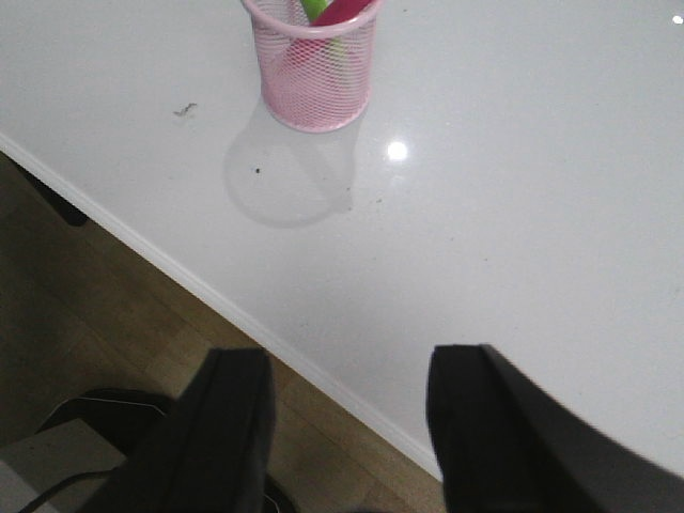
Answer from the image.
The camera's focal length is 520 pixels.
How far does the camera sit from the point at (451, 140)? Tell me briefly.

It's 15.1 in away.

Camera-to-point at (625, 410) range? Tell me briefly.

The point at (625, 410) sits about 12.4 in away.

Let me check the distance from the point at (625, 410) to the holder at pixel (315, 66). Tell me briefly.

It's about 10.9 in.

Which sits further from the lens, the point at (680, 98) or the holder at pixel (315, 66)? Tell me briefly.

Farther: the point at (680, 98)

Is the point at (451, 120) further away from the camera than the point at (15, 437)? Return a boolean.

False

